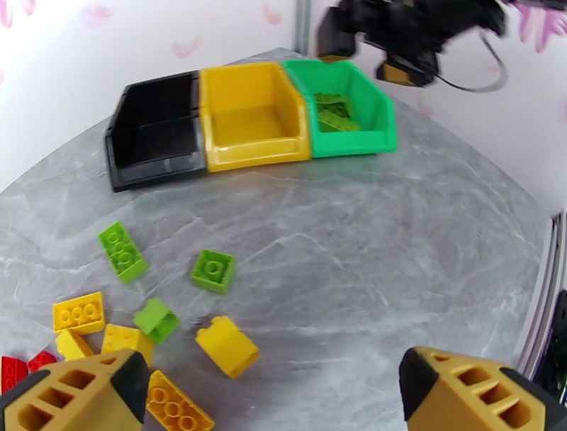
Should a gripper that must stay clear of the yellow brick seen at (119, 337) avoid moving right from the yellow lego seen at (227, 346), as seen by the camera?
No
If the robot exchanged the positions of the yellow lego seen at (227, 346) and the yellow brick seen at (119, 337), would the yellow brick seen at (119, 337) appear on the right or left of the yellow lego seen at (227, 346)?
Right
